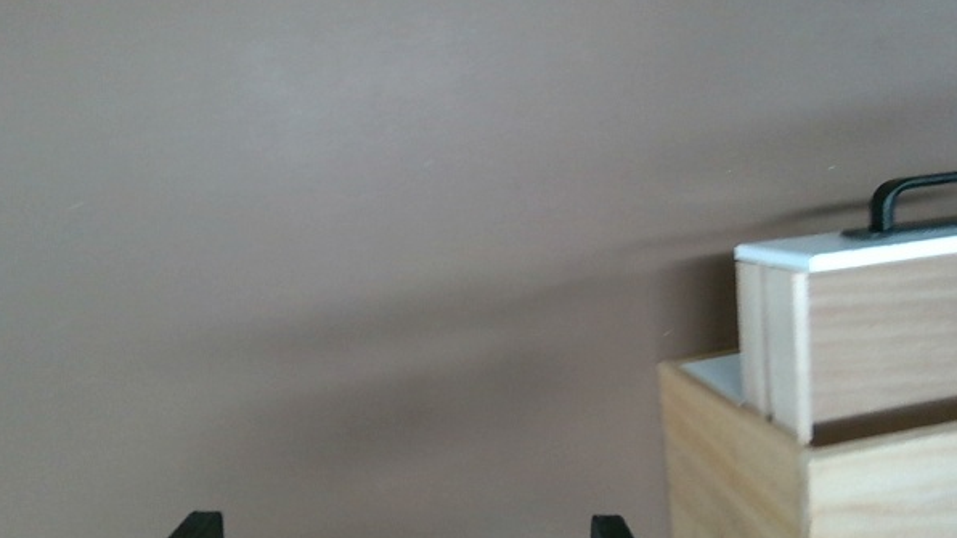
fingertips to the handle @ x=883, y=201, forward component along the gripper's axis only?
I'd say 26.9 centimetres.
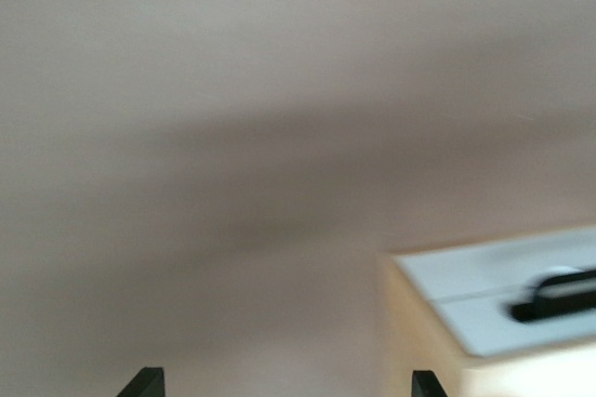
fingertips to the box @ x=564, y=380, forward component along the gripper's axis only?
I'd say 18.2 centimetres.
